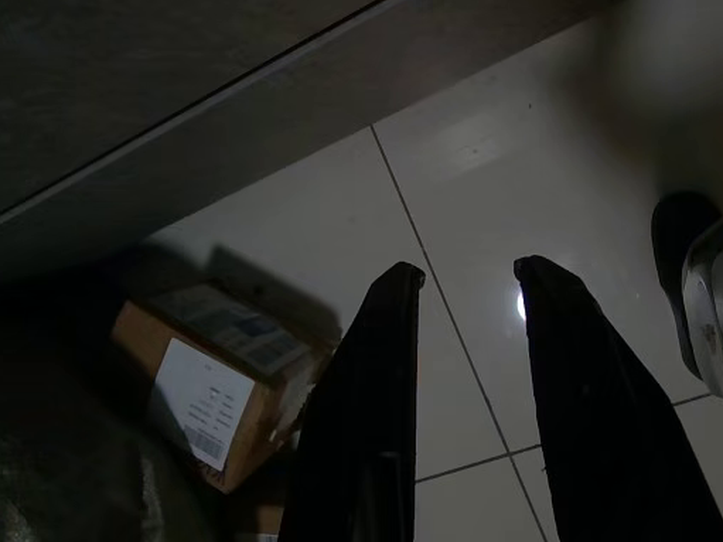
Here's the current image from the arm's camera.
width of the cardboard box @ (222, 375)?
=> 226 mm
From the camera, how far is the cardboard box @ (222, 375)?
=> 573 mm
